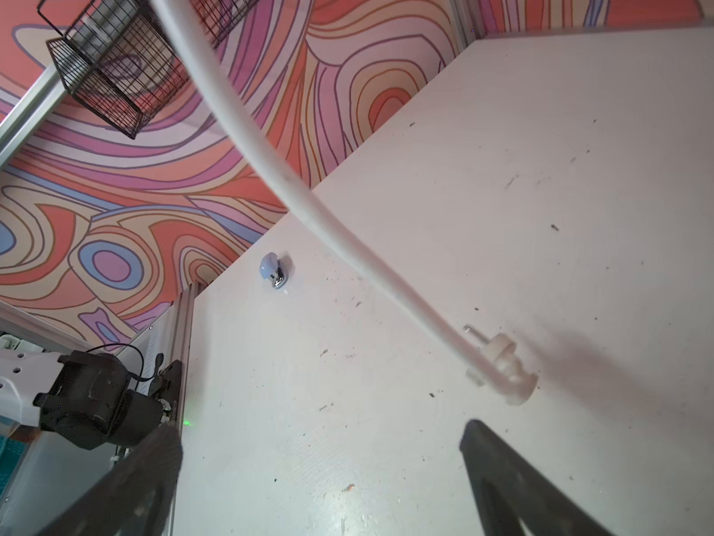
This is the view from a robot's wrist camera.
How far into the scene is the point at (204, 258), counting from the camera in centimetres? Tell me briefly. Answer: 61.9 cm, roughly.
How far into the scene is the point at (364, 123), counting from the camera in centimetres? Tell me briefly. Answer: 61.5 cm, roughly.
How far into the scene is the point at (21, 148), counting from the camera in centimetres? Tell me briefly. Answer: 40.4 cm, roughly.
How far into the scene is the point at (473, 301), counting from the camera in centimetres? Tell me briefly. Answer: 28.0 cm, roughly.
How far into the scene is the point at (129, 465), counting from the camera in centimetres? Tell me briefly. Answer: 6.8 cm, roughly.
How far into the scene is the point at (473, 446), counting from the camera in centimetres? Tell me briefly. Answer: 9.6 cm, roughly.
